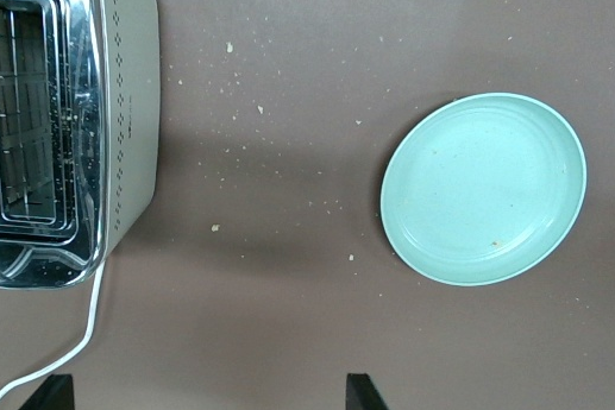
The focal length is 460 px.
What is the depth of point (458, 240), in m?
0.49
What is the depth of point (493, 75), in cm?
43.8
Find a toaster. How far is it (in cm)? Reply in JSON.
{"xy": [58, 14], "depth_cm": 26.7}
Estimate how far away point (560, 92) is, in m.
0.44
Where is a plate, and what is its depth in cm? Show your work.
Location: (483, 185)
Opposite edges: (387, 237), (579, 141)
Size in the image = √((579 − 387)² + (237 − 141)²) = 215 px
Actual size ≈ 20.0 cm
Distance from the camera = focal length × actual size / size in the image = 460 × 20.0 / 215 = 42.8 cm
